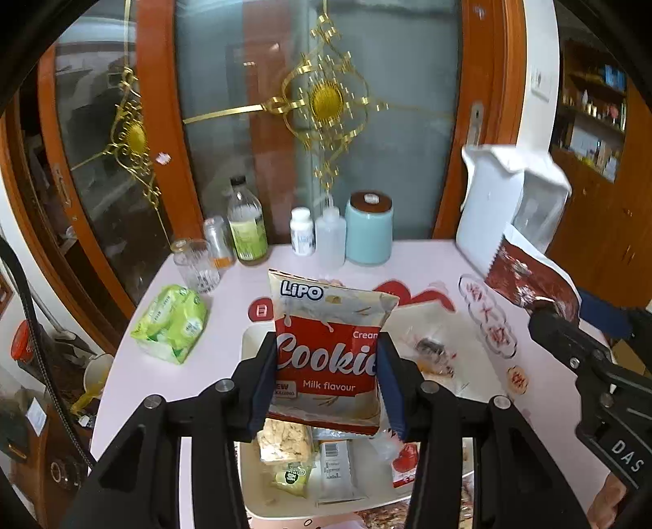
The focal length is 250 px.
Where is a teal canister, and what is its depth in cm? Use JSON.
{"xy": [370, 213], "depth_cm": 45.9}
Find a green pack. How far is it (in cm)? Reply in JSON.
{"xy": [170, 326], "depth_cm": 36.2}
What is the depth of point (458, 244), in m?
0.557
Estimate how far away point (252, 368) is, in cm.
8.6
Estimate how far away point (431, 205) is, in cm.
59.1
